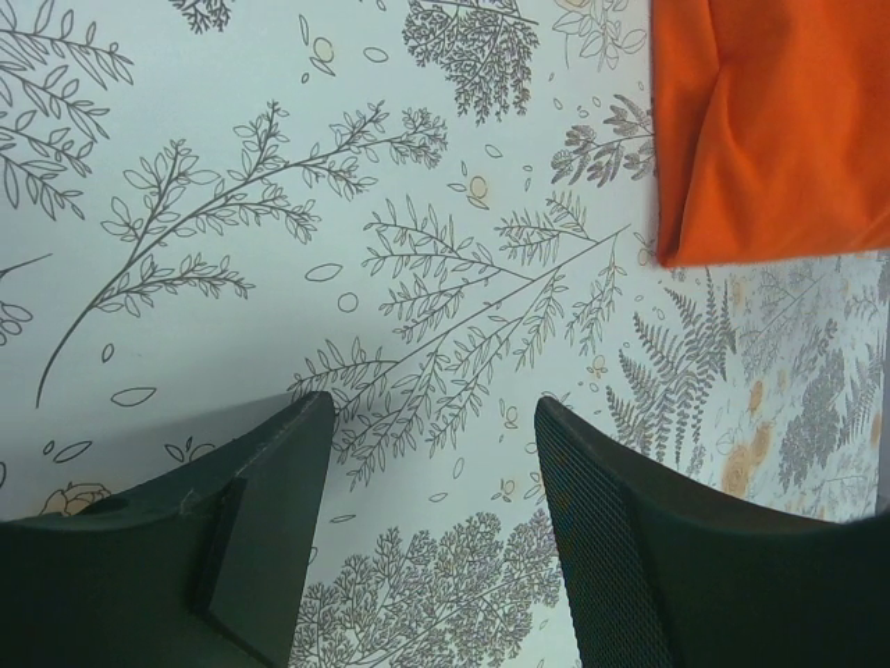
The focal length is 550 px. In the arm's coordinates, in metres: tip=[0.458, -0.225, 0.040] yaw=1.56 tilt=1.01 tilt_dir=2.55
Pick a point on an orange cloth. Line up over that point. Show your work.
Orange cloth: at (773, 86)
Spot straight below the gripper: (383, 393)
Offset right in the image ≈ 0.170 m
Offset up in the image ≈ 0.118 m
Image right, in the arm's axes = (cos(yaw), sin(yaw)) = (cos(1.56), sin(1.56)) = (0.011, 1.000)
Image up, in the arm's axes = (-sin(yaw), cos(yaw)) = (-1.000, 0.011)
Move = offset right × image right + offset up × image up = 0.170 × (0.011, 1.000) + 0.118 × (-1.000, 0.011) = (-0.116, 0.171) m
New position = tip + move = (0.458, -0.225) + (-0.116, 0.171) = (0.342, -0.054) m
Length of the move = √((-0.116)² + 0.171²) = 0.207 m
Already lined up (within 0.02 m)? 0.207 ≥ 0.02, so no
